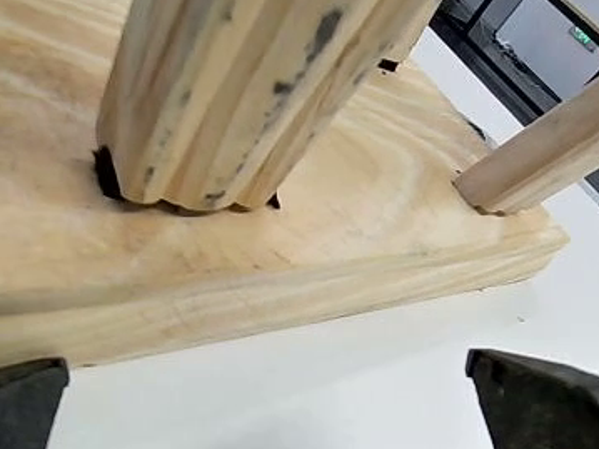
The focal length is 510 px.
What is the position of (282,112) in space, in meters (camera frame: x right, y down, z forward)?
(-0.003, -0.021, 0.100)

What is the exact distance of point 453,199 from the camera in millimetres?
205

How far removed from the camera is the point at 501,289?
238 mm

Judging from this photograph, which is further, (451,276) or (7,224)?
(451,276)

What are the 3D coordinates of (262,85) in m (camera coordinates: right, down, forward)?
(-0.007, -0.024, 0.094)

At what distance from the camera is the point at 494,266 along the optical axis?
0.21 meters

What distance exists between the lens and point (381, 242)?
0.15 metres

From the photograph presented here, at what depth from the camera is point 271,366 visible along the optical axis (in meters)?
0.14

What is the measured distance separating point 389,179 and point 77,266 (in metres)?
0.12

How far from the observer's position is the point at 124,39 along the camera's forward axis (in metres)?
0.10

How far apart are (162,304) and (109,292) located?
0.01 m

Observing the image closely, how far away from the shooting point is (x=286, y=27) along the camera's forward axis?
0.288 feet

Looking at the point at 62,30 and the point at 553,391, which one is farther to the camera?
the point at 62,30

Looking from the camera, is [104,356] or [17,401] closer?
[17,401]

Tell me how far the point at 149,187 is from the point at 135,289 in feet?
0.07

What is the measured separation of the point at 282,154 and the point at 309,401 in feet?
0.22

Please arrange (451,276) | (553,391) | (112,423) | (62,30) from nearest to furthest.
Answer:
(553,391), (112,423), (62,30), (451,276)

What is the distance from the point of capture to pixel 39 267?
84 millimetres

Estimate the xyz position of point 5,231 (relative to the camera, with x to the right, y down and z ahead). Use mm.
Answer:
(-50, 1, 86)

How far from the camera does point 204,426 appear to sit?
11.2cm

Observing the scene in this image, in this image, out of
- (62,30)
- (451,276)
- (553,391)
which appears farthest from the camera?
(451,276)
